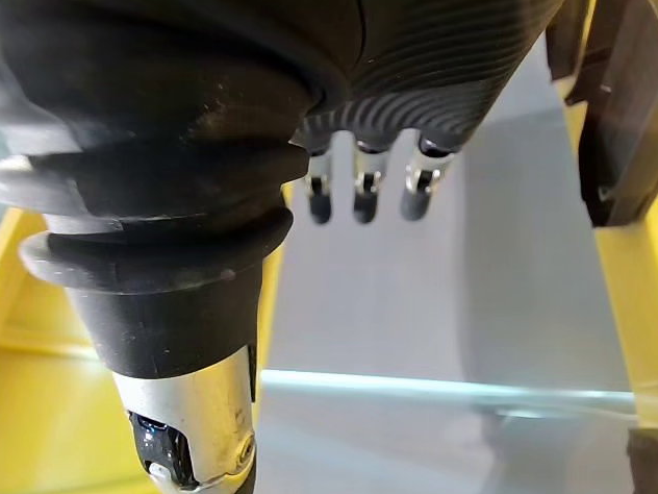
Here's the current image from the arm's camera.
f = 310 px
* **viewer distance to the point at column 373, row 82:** 8.0cm
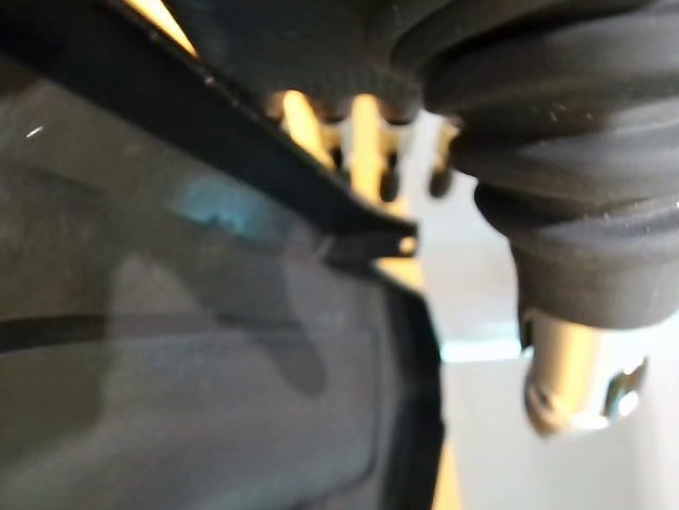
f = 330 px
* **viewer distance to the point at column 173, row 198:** 9.4cm
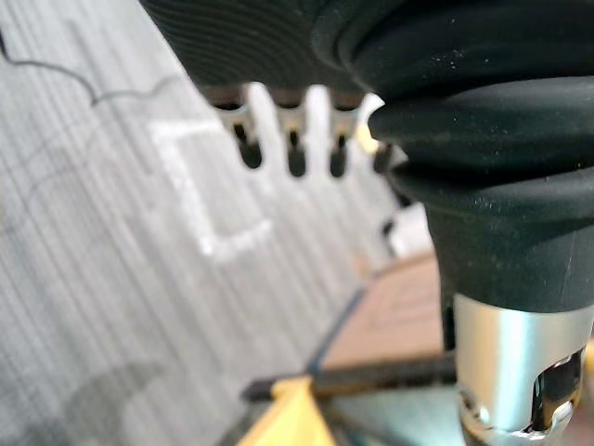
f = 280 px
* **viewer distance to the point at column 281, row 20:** 6.7cm
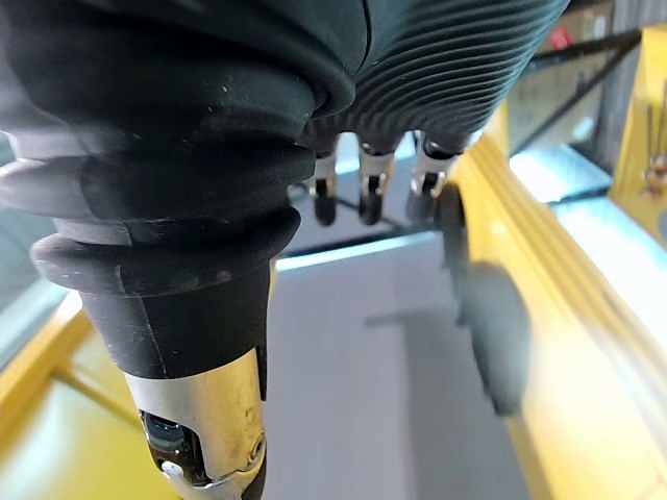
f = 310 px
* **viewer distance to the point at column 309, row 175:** 7.2cm
